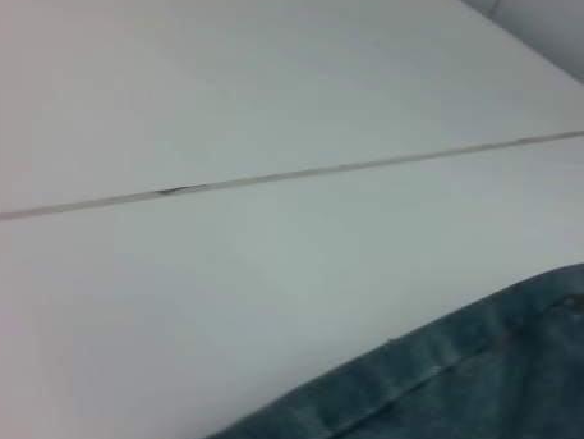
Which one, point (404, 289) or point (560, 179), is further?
point (560, 179)

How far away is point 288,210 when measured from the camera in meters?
0.388

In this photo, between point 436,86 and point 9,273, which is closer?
point 9,273

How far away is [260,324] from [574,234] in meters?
0.241

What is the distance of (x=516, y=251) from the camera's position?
0.433 m

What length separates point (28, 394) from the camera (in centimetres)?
25.2

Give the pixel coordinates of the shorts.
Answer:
(483, 437)

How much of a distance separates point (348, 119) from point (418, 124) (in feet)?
0.187

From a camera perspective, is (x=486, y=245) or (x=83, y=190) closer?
(x=83, y=190)

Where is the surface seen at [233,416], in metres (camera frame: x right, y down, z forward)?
(-0.021, 0.070, 0.274)

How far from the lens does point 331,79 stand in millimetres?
528

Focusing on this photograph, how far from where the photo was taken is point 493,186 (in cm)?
48.6

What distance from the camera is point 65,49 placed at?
436 millimetres

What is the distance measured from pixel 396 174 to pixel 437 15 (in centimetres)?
31.2

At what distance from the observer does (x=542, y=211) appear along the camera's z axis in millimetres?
480

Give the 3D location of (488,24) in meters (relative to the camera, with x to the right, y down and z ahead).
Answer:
(0.183, -0.181, 0.743)

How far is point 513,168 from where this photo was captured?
51.6 centimetres

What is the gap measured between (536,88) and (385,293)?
1.169ft
